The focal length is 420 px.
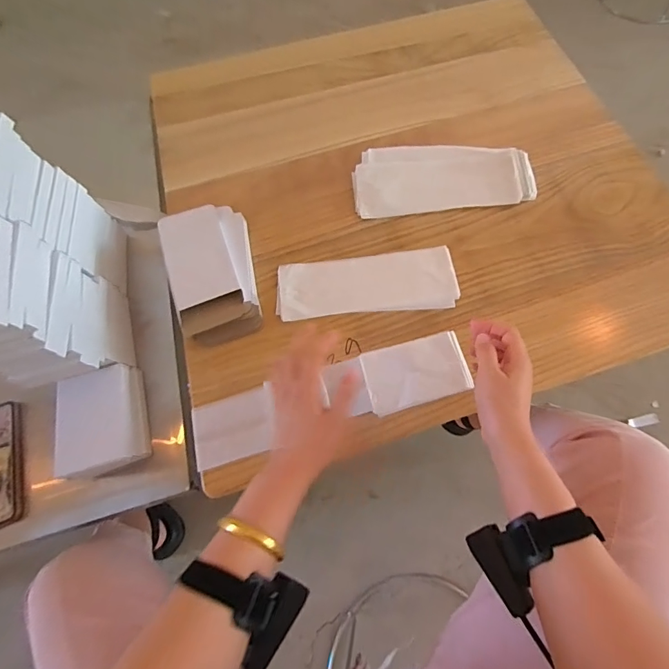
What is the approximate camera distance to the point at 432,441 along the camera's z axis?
39.59 inches

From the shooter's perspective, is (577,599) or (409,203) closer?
(577,599)

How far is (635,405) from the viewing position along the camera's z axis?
971mm

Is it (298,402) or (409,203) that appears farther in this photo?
(409,203)

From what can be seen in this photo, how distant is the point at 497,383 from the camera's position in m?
0.41

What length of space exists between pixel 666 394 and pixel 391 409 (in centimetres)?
85.3

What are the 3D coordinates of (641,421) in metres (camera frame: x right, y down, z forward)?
(0.743, 0.208, 0.964)

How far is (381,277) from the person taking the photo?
23.72 inches

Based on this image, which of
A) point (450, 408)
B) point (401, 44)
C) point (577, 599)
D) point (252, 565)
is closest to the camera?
point (577, 599)

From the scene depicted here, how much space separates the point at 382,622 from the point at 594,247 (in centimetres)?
80.9

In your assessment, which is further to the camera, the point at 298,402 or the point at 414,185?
the point at 414,185

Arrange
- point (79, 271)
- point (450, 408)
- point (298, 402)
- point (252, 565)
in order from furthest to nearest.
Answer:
point (79, 271), point (450, 408), point (298, 402), point (252, 565)

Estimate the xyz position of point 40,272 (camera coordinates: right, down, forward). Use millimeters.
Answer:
(-326, -73, 500)

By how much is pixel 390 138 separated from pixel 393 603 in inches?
35.98

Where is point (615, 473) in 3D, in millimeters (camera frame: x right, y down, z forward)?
(298, 144, 429)

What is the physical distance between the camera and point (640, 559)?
15.68 inches

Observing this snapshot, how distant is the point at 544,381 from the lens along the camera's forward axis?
528 mm

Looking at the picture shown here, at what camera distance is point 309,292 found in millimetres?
606

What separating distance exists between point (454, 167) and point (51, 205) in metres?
0.56

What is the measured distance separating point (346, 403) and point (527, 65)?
0.71m

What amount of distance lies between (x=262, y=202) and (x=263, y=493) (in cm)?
43.8

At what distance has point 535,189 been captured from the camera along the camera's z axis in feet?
2.02

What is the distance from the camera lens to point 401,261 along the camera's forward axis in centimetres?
60.4
